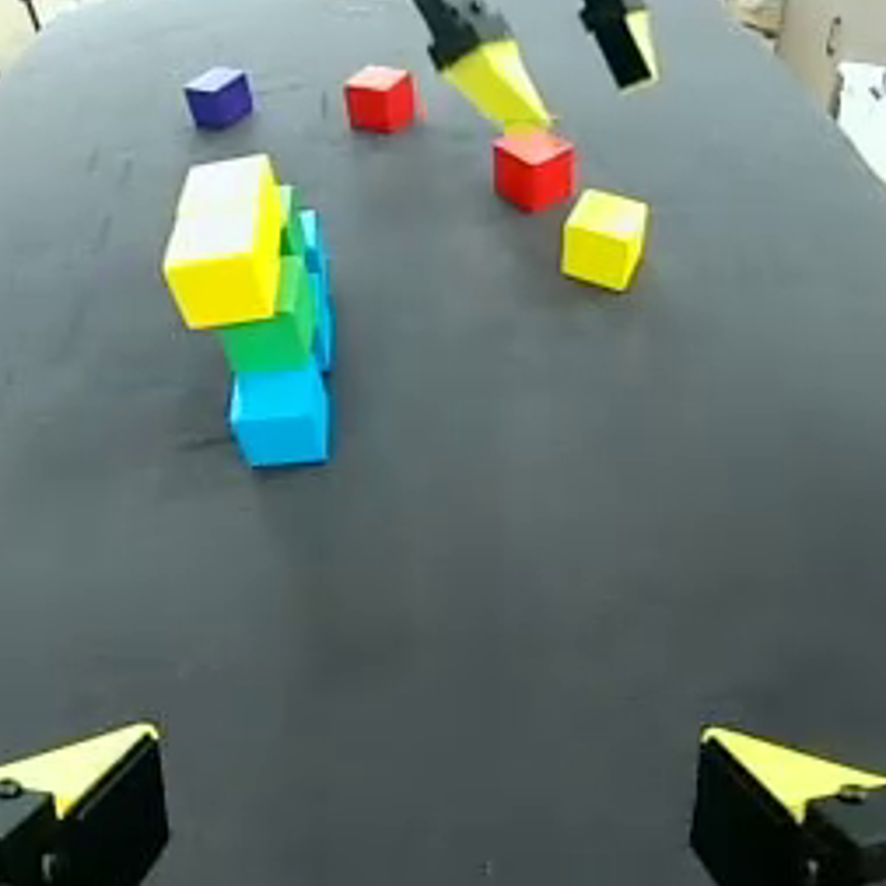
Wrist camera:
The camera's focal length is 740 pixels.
In OpenGL-style texture coordinates with v = 0 at the bottom of the image, which has the greater v, the yellow cube @ (607, 229) or the purple cube @ (218, 96)?
Options: the yellow cube | the purple cube
the purple cube
With the camera held level facing north, which way from centre lies the purple cube @ (218, 96), east or west?
Options: west | east
west
If this photo were rotated a quarter turn clockwise, would the yellow cube @ (607, 229) end up above or below the red cube @ (379, 96)?
Options: above | below
below
Asked which side of the purple cube @ (218, 96) the yellow cube @ (607, 229) is on, which answer would be a lie, left or right?
Options: left | right
left
Would you be wrong to say the end blue cube @ (278, 411) is in neither the centre nor the right of the picture?
Options: yes | no
no
